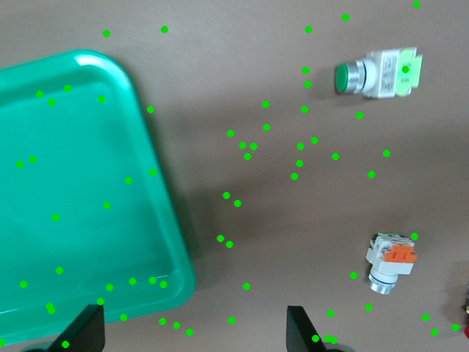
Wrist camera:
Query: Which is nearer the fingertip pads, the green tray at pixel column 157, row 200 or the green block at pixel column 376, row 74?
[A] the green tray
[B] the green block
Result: A
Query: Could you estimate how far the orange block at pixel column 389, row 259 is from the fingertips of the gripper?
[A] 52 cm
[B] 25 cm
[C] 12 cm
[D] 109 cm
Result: B
